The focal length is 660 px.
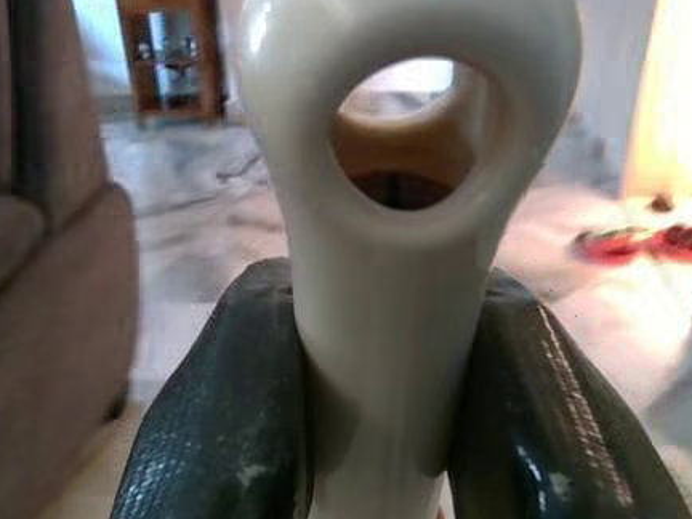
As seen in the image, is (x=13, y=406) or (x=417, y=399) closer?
(x=417, y=399)

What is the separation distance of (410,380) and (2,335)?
2.776 feet

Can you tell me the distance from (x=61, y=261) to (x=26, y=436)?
23.5 cm

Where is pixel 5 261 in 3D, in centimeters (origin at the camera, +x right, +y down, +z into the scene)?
(-42.5, 0.3, 80.4)

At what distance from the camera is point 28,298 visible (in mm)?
832

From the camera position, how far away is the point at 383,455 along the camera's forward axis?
7.9 centimetres

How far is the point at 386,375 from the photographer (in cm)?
7.0

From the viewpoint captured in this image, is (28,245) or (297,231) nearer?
(297,231)

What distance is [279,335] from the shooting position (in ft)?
0.240

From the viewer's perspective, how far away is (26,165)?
88.4cm

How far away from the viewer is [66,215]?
3.071ft

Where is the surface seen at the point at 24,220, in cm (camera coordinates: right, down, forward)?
(-42.3, -5.2, 84.7)

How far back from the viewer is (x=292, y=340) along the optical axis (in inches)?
2.88

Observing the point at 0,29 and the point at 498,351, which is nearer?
the point at 498,351

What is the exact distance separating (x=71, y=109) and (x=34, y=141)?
0.085 metres

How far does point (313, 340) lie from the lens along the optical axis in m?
0.072

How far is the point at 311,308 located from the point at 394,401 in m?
0.014

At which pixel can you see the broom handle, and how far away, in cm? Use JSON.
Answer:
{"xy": [406, 177], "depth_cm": 6.8}
